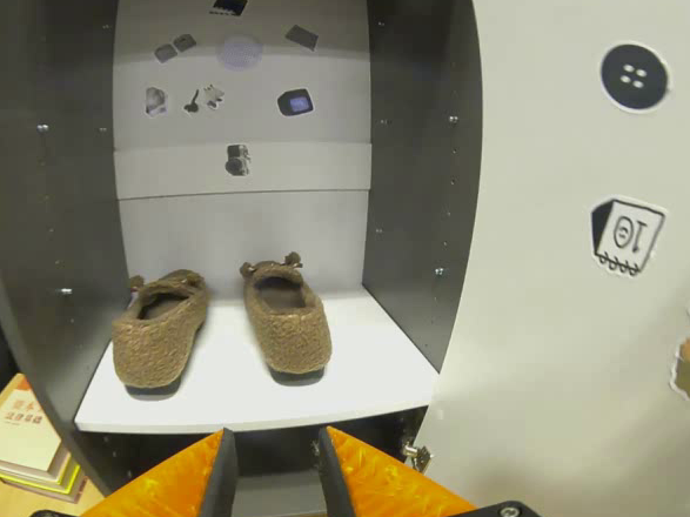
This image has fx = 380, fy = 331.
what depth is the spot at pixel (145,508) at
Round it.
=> The depth is 0.07 meters.
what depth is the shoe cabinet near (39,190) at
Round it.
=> The depth is 0.21 meters.
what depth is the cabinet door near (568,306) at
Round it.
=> The depth is 0.19 meters.
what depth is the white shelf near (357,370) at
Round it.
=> The depth is 0.36 meters.
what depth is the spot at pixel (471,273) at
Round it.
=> The depth is 0.28 meters.
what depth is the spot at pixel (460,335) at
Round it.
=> The depth is 0.30 meters.
